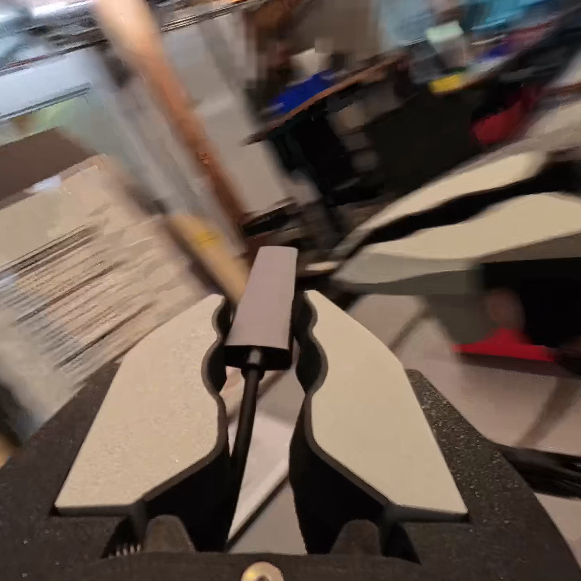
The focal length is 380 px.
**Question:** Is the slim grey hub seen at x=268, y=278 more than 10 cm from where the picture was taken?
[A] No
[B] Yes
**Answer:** B

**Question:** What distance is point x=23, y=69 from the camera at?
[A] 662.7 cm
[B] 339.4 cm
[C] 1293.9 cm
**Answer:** B

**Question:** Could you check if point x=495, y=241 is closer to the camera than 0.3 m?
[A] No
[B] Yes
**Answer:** B

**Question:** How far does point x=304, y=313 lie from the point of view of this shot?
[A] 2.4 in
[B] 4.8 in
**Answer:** B

